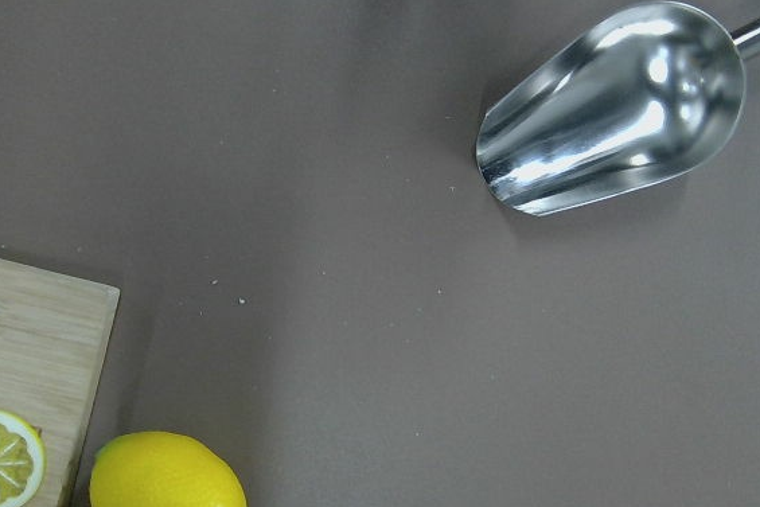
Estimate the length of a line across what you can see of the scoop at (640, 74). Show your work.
Physical size ≈ 9.9 cm
Edges: (611, 15), (689, 171)
Size in pixels = √((689 - 611)² + (171 - 15)²) = 174 px
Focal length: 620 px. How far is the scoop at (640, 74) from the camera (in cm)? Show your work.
Distance = focal length · physical size / size in pixels = 620 · 9.9 / 174 = 35.3 cm
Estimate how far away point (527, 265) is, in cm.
38.1
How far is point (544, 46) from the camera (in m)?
0.382
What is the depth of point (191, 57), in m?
0.371
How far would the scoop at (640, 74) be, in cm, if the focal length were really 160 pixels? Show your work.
Distance = focal length · physical size / size in pixels = 160 · 9.9 / 174 = 9.1 cm
